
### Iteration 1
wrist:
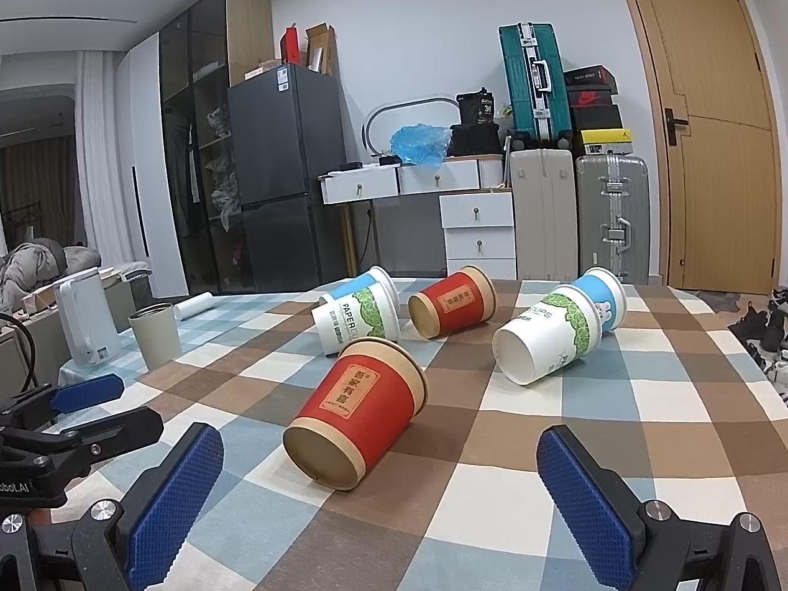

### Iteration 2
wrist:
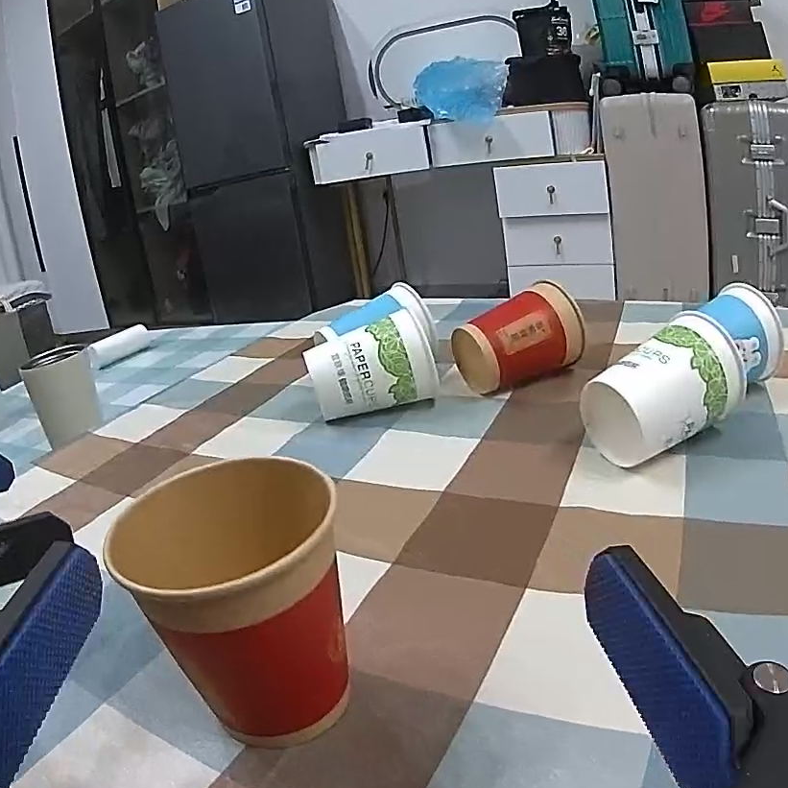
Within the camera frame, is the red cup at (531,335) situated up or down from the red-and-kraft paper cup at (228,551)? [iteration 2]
up

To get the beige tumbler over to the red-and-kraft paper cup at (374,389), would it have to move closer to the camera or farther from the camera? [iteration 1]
closer

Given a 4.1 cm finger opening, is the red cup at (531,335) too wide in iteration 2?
yes

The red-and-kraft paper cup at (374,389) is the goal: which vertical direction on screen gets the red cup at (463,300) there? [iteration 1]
down

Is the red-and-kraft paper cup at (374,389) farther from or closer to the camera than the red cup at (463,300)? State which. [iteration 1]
closer

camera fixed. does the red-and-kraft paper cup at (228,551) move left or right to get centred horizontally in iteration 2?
right

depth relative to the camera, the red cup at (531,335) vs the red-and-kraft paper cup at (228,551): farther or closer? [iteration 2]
farther

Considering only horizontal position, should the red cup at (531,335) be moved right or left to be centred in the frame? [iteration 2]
left

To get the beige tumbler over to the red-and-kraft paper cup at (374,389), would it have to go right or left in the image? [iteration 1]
right

